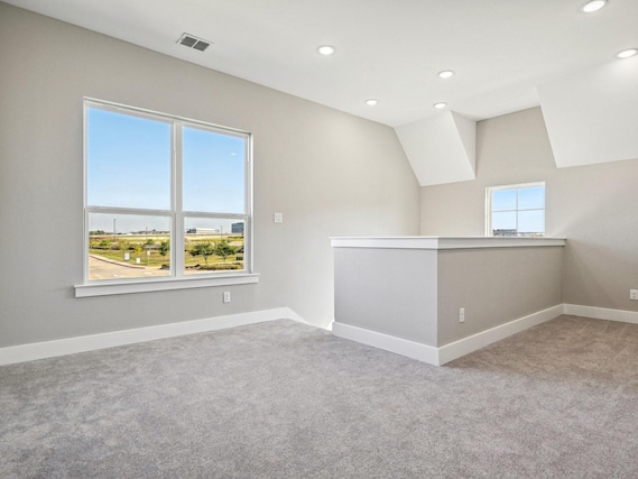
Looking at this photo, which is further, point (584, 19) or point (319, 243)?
point (319, 243)

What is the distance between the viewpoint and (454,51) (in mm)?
3539

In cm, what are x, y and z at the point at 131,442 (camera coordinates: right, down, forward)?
(-89, 97, 182)

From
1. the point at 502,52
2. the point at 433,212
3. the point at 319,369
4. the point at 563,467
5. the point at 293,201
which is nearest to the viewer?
the point at 563,467

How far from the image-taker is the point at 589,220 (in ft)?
15.4

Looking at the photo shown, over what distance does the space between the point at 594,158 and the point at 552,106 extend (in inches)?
33.8

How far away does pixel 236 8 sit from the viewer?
9.68ft

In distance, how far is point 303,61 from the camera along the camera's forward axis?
3801mm

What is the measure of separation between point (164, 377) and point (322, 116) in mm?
3699

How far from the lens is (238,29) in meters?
3.25

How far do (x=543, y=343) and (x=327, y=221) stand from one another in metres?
2.82

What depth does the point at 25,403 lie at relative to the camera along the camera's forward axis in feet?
7.40

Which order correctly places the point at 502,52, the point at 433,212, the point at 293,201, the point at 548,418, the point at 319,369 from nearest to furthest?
the point at 548,418
the point at 319,369
the point at 502,52
the point at 293,201
the point at 433,212

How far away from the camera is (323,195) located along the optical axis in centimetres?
507

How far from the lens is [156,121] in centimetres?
377

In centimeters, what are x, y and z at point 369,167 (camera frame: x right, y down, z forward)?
(76, -108, 567)

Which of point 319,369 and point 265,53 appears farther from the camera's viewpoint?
point 265,53

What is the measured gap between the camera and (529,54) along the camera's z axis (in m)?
3.58

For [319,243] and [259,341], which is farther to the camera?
[319,243]

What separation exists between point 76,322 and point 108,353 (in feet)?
1.29

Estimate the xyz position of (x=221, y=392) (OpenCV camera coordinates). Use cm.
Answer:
(-62, 97, 241)

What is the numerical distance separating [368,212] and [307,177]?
124 cm

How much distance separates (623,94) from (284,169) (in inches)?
149
